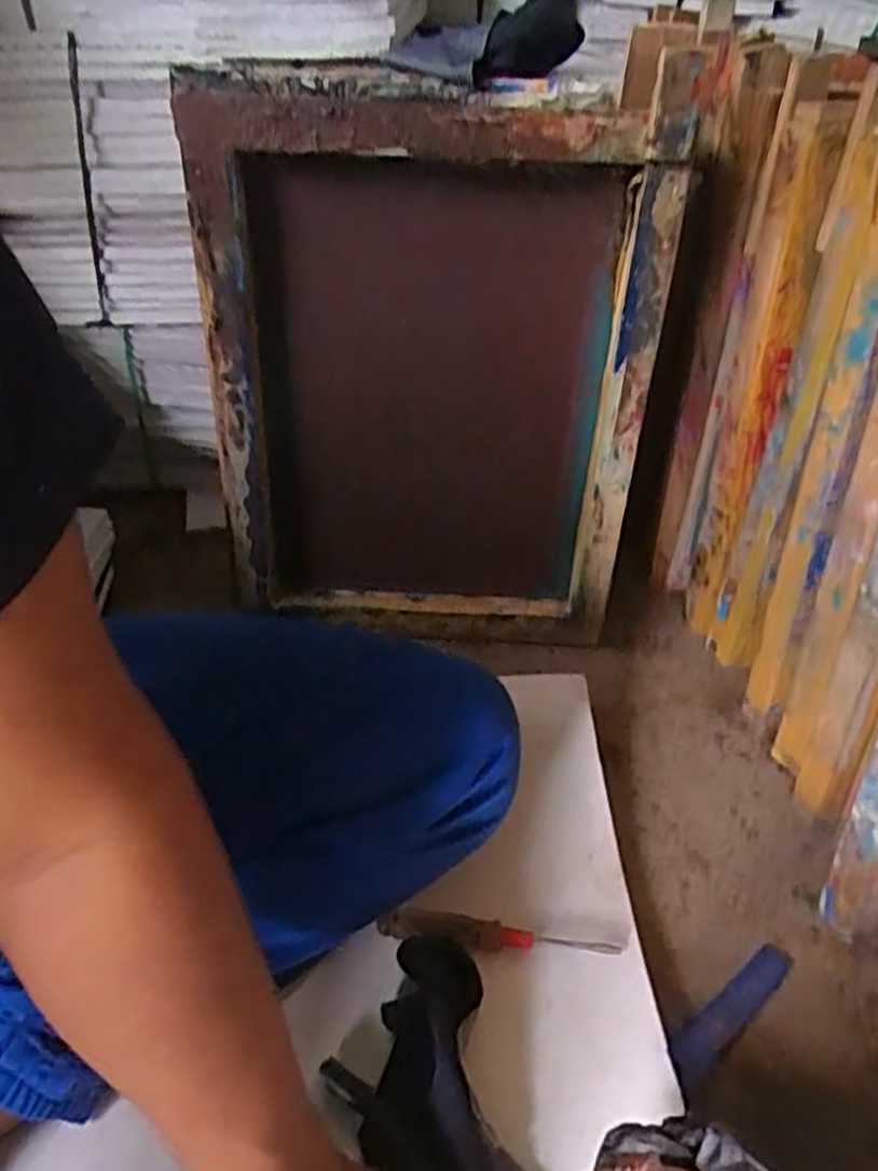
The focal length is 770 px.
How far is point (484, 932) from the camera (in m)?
0.548
